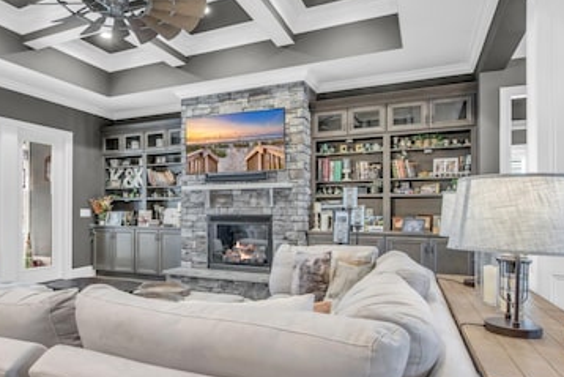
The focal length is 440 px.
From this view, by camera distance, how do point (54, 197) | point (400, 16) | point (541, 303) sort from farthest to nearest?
1. point (54, 197)
2. point (400, 16)
3. point (541, 303)

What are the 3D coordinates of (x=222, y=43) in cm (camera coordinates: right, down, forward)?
(-76, -178, 549)

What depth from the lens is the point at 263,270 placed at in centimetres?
580

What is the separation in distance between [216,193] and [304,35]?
2.35m

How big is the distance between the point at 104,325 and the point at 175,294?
2.28 meters

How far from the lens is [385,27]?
4935mm

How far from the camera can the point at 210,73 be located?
5.69 metres

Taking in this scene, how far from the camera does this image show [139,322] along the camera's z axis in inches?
47.2

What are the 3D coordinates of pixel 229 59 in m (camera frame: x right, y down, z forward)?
(-0.70, -1.62, 5.59)

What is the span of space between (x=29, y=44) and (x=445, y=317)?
4865 millimetres

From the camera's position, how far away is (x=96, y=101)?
20.8ft

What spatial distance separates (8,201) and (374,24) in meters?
4.87

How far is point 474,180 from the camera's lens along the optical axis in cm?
173

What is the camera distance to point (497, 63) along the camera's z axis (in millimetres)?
5040

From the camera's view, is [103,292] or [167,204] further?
[167,204]

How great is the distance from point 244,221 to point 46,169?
3.08 metres

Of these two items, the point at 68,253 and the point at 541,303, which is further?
the point at 68,253

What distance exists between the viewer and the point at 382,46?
4.97m

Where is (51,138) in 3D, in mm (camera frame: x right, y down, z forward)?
(-3396, -746, 6070)

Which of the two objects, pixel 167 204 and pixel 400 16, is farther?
pixel 167 204

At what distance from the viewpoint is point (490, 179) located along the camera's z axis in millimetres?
1669

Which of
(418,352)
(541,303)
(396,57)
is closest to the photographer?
(418,352)

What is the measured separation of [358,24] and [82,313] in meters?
4.53
